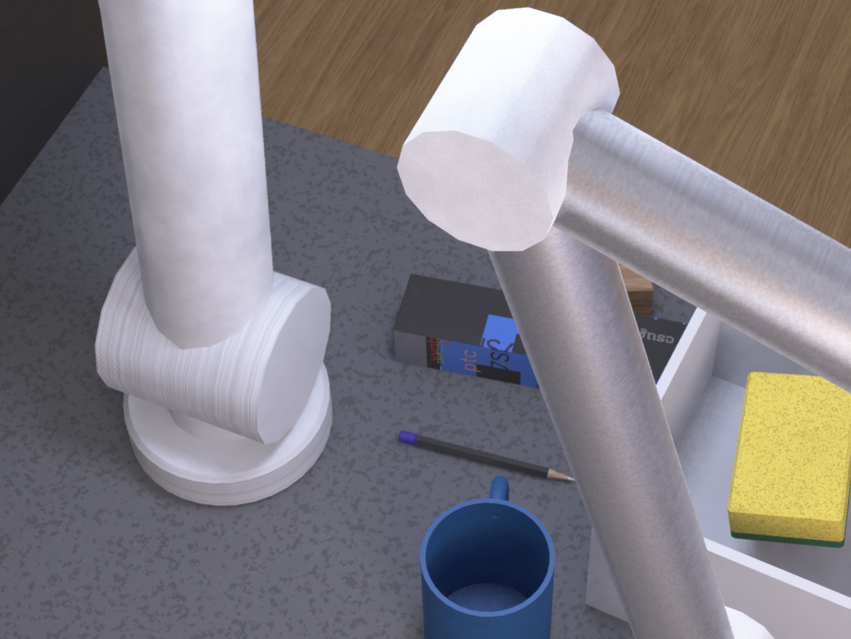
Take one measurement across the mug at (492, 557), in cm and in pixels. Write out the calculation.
Physical size ≈ 7.7 cm
Edge pixels: (420, 557), (554, 557)
Size in pixels = 554 - 420 = 134 px
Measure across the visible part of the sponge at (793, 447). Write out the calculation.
Physical size ≈ 10.5 cm
Edge pixels: (784, 543), (800, 375)
Size in pixels = √((800 - 784)² + (543 - 375)²) = 169 px
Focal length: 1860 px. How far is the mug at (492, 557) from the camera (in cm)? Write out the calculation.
Depth = focal length × physical size / size in pixels = 1860 × 7.7 / 134 = 106.9 cm
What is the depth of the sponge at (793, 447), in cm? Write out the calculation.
Depth = focal length × physical size / size in pixels = 1860 × 10.5 / 169 = 115.6 cm
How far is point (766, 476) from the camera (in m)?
1.10
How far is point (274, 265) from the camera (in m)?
1.33
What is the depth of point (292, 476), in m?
1.21
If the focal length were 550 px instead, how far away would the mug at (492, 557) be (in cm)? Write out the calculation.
Depth = focal length × physical size / size in pixels = 550 × 7.7 / 134 = 31.6 cm
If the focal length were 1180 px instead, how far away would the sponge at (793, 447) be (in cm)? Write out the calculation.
Depth = focal length × physical size / size in pixels = 1180 × 10.5 / 169 = 73.3 cm
